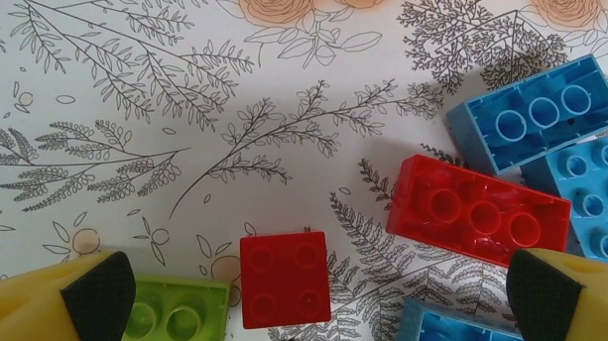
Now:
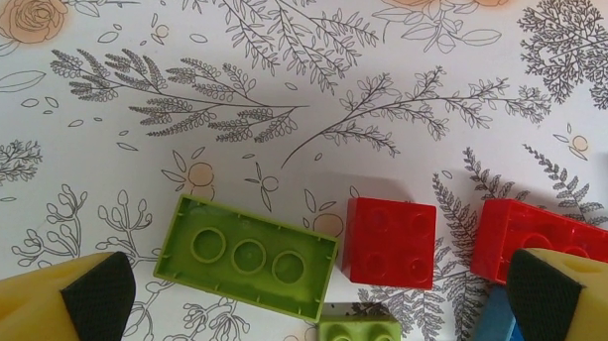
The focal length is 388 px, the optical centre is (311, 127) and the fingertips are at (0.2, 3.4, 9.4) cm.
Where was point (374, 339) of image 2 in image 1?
out of view
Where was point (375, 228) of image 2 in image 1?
[257, 269]
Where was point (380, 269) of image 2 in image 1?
[268, 311]
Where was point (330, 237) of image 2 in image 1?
[221, 284]
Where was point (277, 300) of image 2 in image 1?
out of view
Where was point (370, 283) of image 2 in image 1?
[262, 326]
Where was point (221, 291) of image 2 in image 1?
out of view
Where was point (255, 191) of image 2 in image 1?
[145, 248]
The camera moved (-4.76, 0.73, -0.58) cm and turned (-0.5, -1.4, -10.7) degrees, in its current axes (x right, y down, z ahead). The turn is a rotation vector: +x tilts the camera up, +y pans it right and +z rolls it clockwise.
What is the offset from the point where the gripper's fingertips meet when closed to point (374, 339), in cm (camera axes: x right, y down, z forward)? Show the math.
Match in image 1: out of view, so can't triangulate
Estimated depth ≈ 14.4 cm
Right of the camera = (x − centre x) × depth ÷ focal length = (374 − 311) × 14.4 ÷ 388 = 2.3 cm
Down from the camera = (y − centre y) × depth ÷ focal length = (339 − 127) × 14.4 ÷ 388 = 7.9 cm
Offset = (right, down, depth) − fingertips = (2.3, 7.9, 14.4) − (0.2, 3.4, 9.4) = (2.1, 4.5, 5.0) cm
Between the fingers? no
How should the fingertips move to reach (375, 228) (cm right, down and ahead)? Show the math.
Match in image 1: (257, 269)
Lens distortion: small
Corrected for the turn = (257, 269) rotated by (0.5, 1.4, 10.7) degrees = (242, 253)
Parallax in x = 242 − 375 = -133 px
Pixels from centre = 242 − 311 = -69 px
Depth = (focal length × move right − pixels from centre × move ahead) ÷ parallax = (388 × (-4.76) − (-69) × (-0.58)) ÷ (-133) = (-1846.88 − 40.02) ÷ (-133) = -1886.9 ÷ (-133) = 14.2 cm
Right of the camera = (x − centre x) × depth ÷ focal length = (375 − 311) × 14.2 ÷ 388 = 2.3 cm
Down from the camera = (y − centre y) × depth ÷ focal length = (228 − 127) × 14.2 ÷ 388 = 3.7 cm
Offset = (right, down, depth) − fingertips = (2.3, 3.7, 14.2) − (0.2, 3.4, 9.4) = (2.1, 0.3, 4.8) cm
Between the fingers? no
